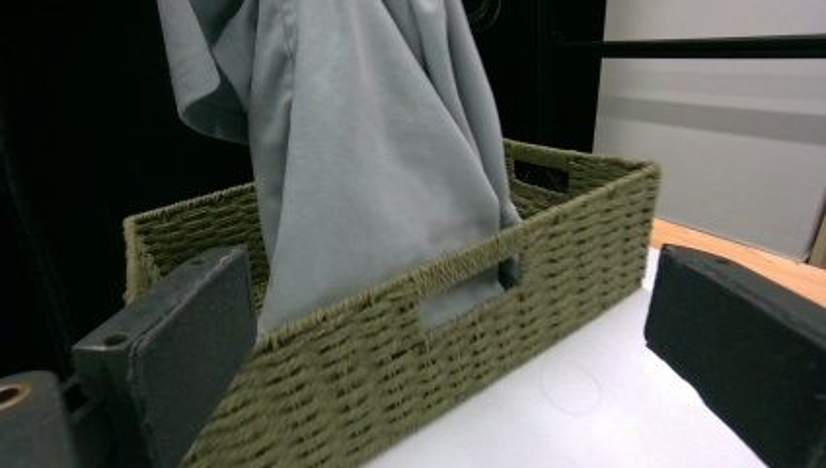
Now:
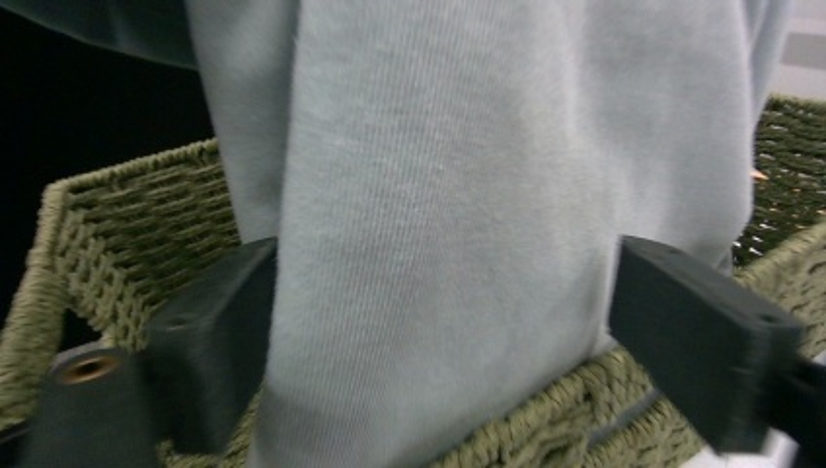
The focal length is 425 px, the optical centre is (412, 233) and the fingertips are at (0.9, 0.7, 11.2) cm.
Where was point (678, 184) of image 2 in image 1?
[450, 186]
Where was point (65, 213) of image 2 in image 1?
[137, 234]
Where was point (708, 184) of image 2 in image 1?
[466, 186]
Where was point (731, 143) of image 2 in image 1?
[468, 168]
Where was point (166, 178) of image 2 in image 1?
[197, 214]
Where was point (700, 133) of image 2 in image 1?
[450, 163]
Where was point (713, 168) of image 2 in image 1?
[465, 179]
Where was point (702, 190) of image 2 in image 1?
[464, 189]
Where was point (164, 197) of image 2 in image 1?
[194, 227]
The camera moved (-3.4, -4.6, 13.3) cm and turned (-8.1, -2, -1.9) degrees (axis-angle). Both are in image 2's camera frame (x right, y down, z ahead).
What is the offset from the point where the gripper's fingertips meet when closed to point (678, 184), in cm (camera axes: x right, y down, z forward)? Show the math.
Same point in image 1: (450, 186)
Lens distortion: small
Without the rotation = (450, 186) rotated by (8.1, 2, 1.9) degrees = (469, 125)
Disparity in x = 469 - 678 = -209 px
Pixels from centre = 469 - 412 = 57 px
Depth = (focal length * move right - pixels from centre * move ahead) / disparity = (425 * (-3.4) - 57 * 13.3) / (-209) = (-1445 - 758.1) / (-209) = -2203.1 / (-209) = 10.5 cm
Right of the camera = (x - centre x) * depth / focal length = (678 - 412) * 10.5 / 425 = 6.6 cm
Down from the camera = (y - centre y) * depth / focal length = (184 - 233) * 10.5 / 425 = -1.2 cm
From the fingertips = (right, down, depth) - fingertips = (6.6, -1.2, 10.5) - (0.9, 0.7, 11.2) = (5.7, -1.9, -0.7) cm
Between the fingers? no
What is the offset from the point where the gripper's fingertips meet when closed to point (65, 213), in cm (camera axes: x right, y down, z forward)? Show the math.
Same point in image 1: (137, 234)
Lens distortion: small
Without the rotation = (137, 234) rotated by (8.1, 2, 1.9) degrees = (156, 165)
Disparity in x = 156 - 65 = 91 px
Pixels from centre = 156 - 412 = -256 px
Depth = (focal length * move right - pixels from centre * move ahead) / disparity = (425 * (-3.4) - (-256) * 13.3) / 91 = (-1445 - (-3404.8)) / 91 = 1959.8 / 91 = 21.5 cm
Right of the camera ~ -17.8 cm
Down from the camera ~ -1.0 cm
From the fingertips = (right, down, depth) - fingertips = (-17.8, -1.0, 21.5) - (0.9, 0.7, 11.2) = (-18.7, -1.7, 10.3) cm
Between the fingers? no
